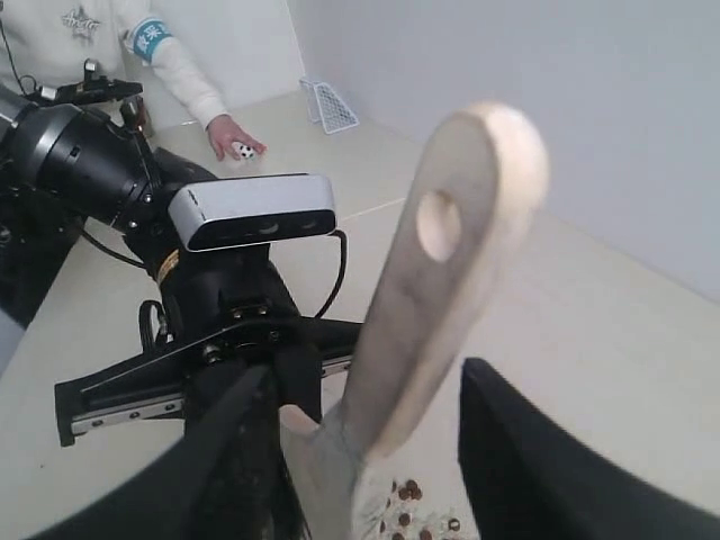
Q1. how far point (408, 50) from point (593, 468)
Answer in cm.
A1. 100.7 cm

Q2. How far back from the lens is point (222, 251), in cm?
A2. 28.1 cm

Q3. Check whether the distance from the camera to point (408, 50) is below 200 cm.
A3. yes

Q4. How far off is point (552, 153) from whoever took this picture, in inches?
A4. 26.5 in

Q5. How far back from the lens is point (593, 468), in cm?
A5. 7.6 cm

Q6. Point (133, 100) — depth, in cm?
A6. 181.6 cm

